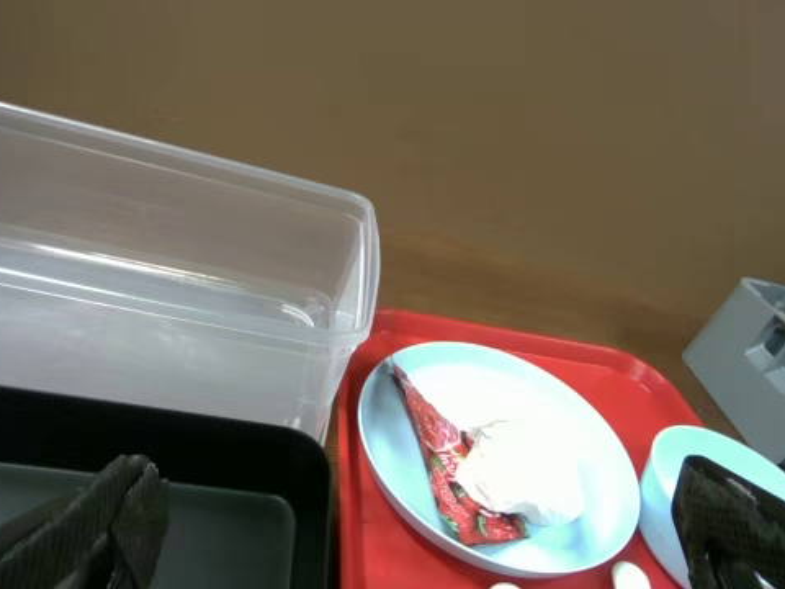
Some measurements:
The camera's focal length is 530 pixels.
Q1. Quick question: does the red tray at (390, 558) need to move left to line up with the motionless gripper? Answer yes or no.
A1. no

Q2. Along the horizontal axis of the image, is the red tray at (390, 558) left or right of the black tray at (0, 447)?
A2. right

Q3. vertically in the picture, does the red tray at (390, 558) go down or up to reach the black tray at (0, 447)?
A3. up

